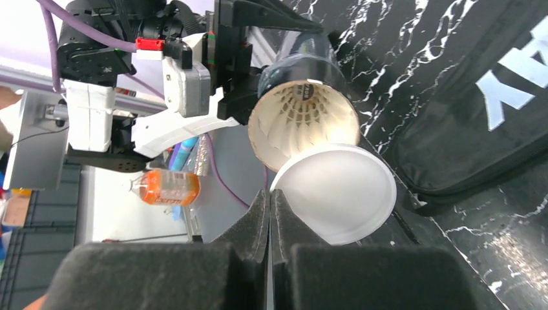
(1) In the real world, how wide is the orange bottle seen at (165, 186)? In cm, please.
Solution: Best guess: 9.9 cm.
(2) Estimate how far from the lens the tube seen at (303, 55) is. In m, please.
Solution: About 0.197 m.
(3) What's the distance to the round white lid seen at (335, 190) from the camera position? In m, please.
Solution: The depth is 0.137 m.
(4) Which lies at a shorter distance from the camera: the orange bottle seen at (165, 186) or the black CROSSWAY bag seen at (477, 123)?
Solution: It looks like the black CROSSWAY bag is nearer.
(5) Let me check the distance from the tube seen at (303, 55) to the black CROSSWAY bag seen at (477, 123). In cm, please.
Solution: 21.5 cm
